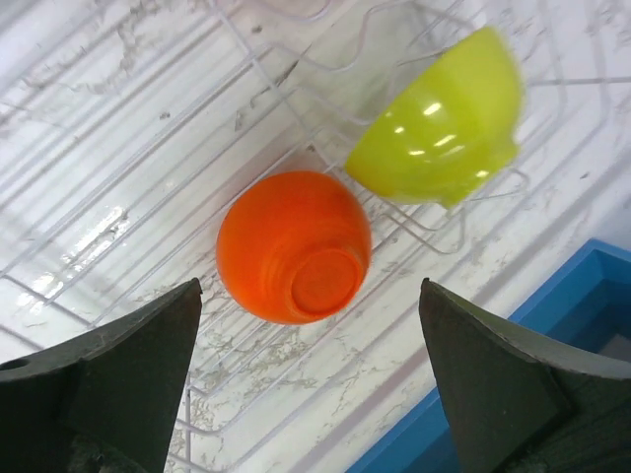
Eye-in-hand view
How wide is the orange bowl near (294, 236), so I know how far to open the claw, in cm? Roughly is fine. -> 10 cm
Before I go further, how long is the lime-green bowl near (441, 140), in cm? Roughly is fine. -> 10 cm
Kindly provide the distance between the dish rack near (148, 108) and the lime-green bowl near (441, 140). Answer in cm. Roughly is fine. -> 17 cm
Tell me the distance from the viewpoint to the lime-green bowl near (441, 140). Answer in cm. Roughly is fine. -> 19 cm
